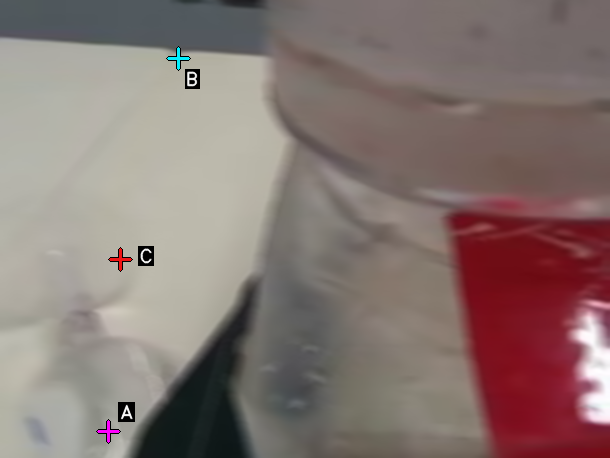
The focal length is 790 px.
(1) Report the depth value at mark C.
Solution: 39.5 cm
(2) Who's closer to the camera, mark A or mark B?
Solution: Mark A
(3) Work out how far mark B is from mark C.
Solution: 24.9 cm
